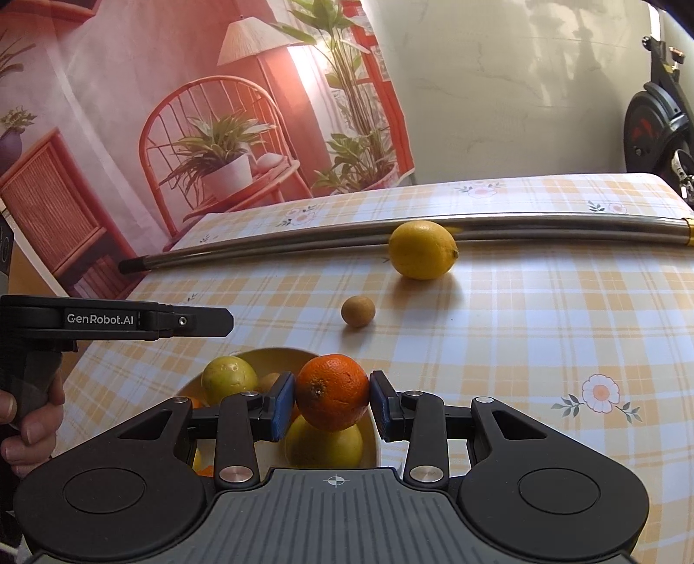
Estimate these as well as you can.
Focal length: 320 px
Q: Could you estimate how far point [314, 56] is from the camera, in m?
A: I'd say 0.770 m.
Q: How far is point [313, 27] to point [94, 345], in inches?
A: Roughly 40.2 in in a straight line.
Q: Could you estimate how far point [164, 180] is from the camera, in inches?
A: Approximately 26.8 in.
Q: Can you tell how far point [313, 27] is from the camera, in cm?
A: Point [313, 27] sits about 72.2 cm away.
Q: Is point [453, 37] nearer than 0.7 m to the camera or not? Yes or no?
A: no
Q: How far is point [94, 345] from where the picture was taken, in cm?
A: Close to 44.3 cm.
